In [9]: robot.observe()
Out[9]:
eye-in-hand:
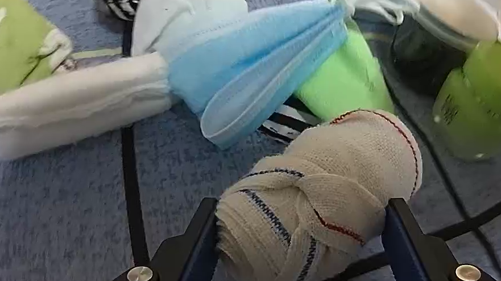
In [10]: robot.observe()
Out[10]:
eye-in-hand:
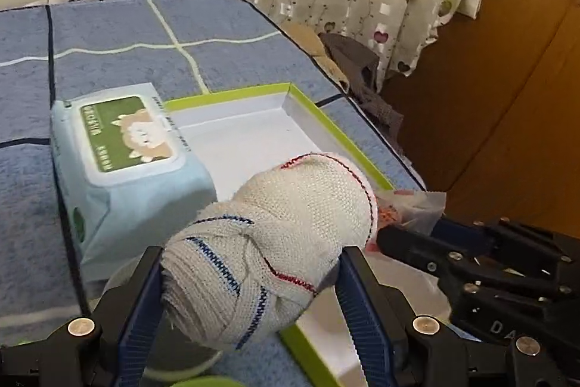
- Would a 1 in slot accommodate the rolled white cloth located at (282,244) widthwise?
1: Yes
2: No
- 2
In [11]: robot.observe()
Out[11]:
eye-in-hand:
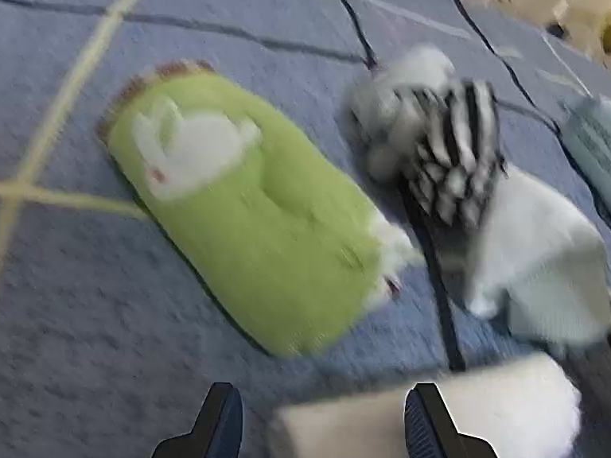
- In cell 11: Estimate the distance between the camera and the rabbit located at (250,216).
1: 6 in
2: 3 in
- 1
